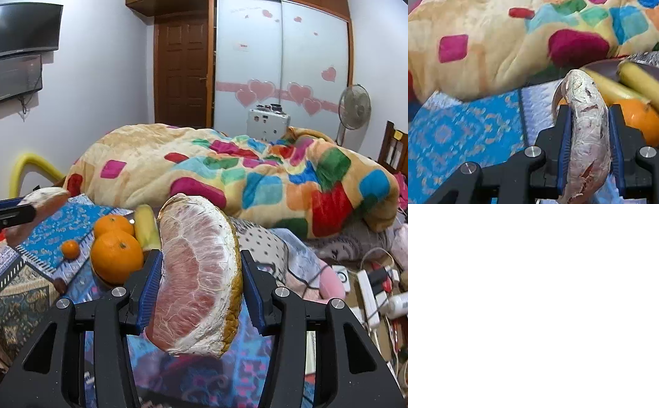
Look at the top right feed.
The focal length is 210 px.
[request] How much distance separates the camera from the rolled multicoloured quilt at pixel column 556, row 21?
[reply] Around 0.511 m.
[request] What is the true 3D distance from the large orange at pixel column 641, row 120 to the rolled multicoloured quilt at pixel column 556, row 21?
[reply] Around 0.394 m.
[request] What's the depth to the thin pomelo wedge at pixel column 589, row 139?
[reply] Around 0.106 m.
[request] Figure out whether the large orange at pixel column 641, row 120 or pixel column 579, row 137 is nearer the camera.
[reply] Pixel column 579, row 137.
[request] If I drew a straight line from the thin pomelo wedge at pixel column 589, row 139 to pixel column 579, row 137, how long would it be?
[reply] Around 0.005 m.
[request] Camera-wise, pixel column 510, row 137 or pixel column 652, row 41, which is closer?
[reply] Pixel column 510, row 137.
